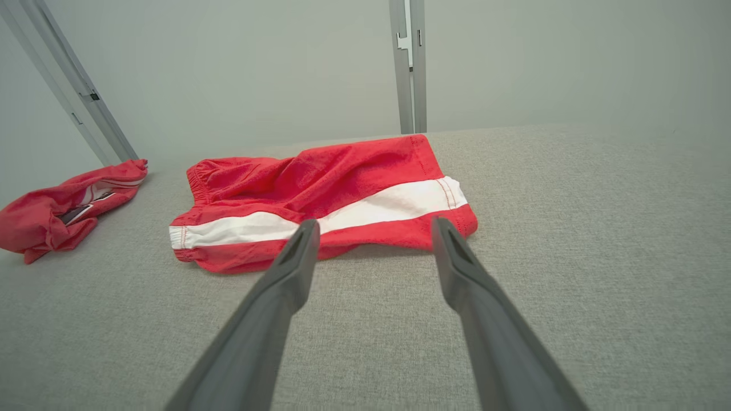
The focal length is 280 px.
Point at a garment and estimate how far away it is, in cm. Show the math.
Pixel: (369, 186)
Opposite edges: (172, 222), (459, 188)
Apparent span = √((459 - 172)² + (222 - 188)²) = 289 px
Real span ≈ 29.0 cm
Distance = focal length × real span / apparent span = 280 × 29.0 / 289 = 28.1 cm
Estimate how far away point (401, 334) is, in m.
0.21
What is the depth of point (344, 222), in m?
0.28
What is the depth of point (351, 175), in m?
0.29
